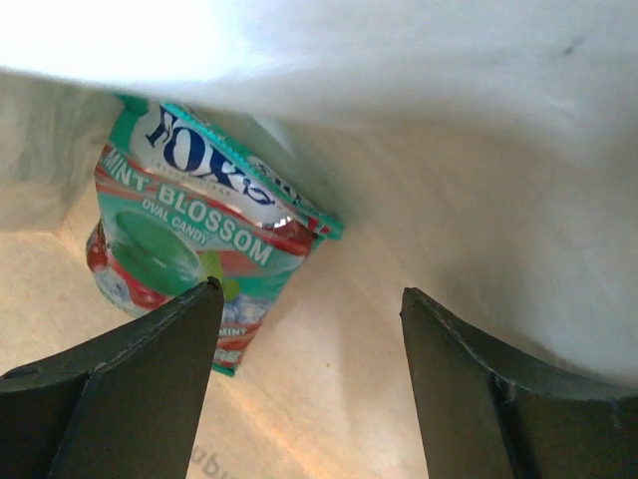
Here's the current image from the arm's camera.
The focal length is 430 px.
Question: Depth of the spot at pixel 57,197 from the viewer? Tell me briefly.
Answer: Depth: 22.6 cm.

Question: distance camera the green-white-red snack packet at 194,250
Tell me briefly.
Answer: Its depth is about 20.4 cm.

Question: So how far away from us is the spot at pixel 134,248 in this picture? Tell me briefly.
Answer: I'd say 21.6 cm.

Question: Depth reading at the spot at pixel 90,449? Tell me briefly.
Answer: The camera is 6.9 cm from the spot at pixel 90,449.

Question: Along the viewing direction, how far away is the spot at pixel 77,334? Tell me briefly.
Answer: It's about 21.5 cm away.

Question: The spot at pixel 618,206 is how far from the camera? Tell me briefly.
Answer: Its depth is about 14.0 cm.

